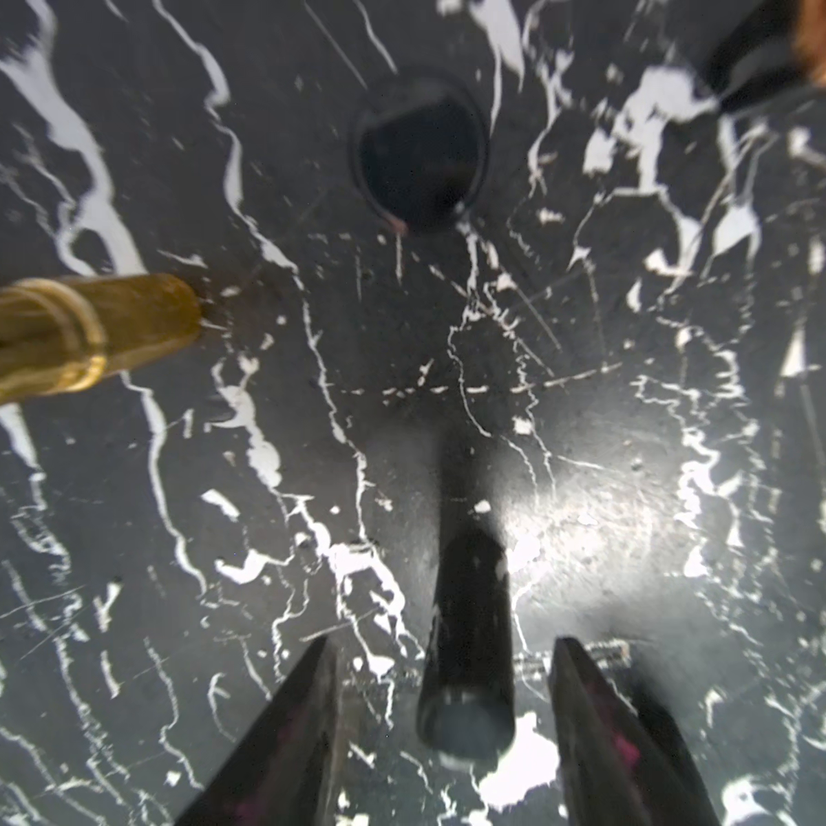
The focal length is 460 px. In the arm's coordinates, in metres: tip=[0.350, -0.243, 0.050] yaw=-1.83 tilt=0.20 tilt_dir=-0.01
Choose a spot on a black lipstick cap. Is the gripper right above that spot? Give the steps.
Black lipstick cap: at (470, 665)
Going straight down, the gripper lands at: (451, 664)
Error right in the picture ≈ 0.003 m
Error up in the picture ≈ 0.003 m
Picture right, in the arm's axes = (cos(yaw), sin(yaw)) = (cos(-1.83), sin(-1.83)) = (-0.256, -0.967)
Picture up, in the arm's axes = (-sin(yaw), cos(yaw)) = (0.967, -0.256)
Move = error right * picture right + error up * picture up = 0.003 * (-0.256, -0.967) + 0.003 * (0.967, -0.256) = (0.002, -0.004) m
Goal = tip + move = (0.350, -0.243) + (0.002, -0.004) = (0.352, -0.247) m
Length of the move = sqrt(0.002^2 + (-0.004)^2) = 0.004 m
Lined up (within 0.02 m)? 0.004 < 0.02, so yes
